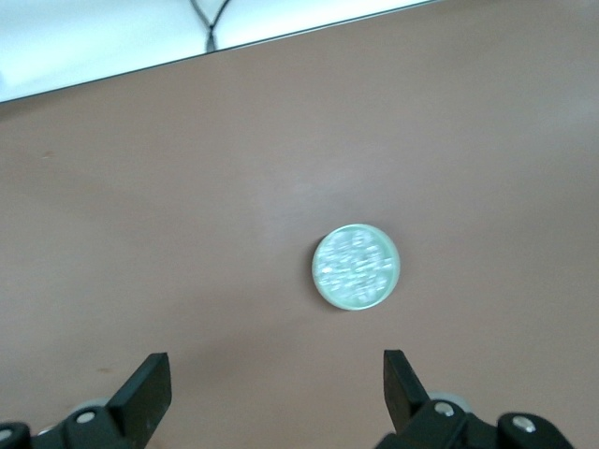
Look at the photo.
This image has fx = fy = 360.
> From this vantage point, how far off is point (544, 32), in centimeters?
67.9 centimeters
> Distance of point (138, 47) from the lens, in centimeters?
59.7 centimeters
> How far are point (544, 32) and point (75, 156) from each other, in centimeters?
87.1 centimeters
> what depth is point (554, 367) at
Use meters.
0.652 meters
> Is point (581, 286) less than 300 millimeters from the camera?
no
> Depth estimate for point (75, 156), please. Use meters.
0.586 meters
